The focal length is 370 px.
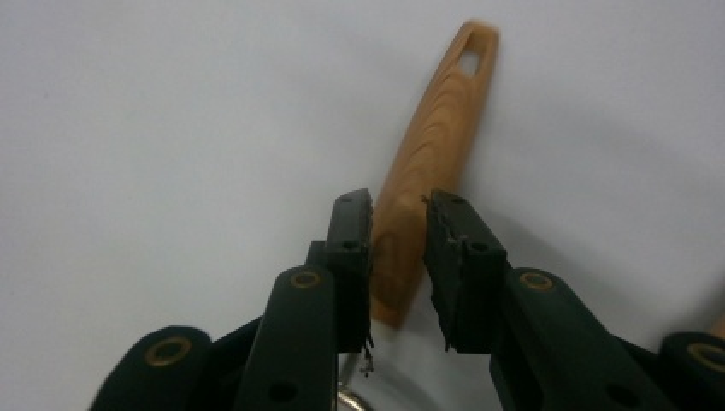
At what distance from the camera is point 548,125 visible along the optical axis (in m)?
0.143

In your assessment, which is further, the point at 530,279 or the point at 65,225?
the point at 65,225

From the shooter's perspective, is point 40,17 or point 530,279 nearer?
point 530,279

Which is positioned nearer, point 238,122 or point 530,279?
point 530,279

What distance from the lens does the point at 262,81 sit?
0.540 ft

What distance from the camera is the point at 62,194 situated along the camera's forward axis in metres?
0.165

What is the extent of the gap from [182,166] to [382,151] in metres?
0.086

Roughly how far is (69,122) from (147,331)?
10.7 centimetres

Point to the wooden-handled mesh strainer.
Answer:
(431,163)

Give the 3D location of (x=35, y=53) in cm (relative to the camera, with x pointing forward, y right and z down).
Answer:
(18.6, -16.5, -7.6)

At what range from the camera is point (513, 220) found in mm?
137

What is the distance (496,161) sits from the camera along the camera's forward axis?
142 millimetres

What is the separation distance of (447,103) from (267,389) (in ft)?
0.357

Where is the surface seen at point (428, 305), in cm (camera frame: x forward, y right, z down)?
(13.2, 2.4, 3.6)

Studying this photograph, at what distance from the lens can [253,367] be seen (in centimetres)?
5.2

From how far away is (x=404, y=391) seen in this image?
0.421 feet

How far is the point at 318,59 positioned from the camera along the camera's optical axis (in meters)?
0.163

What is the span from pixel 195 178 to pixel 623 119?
17.2 cm
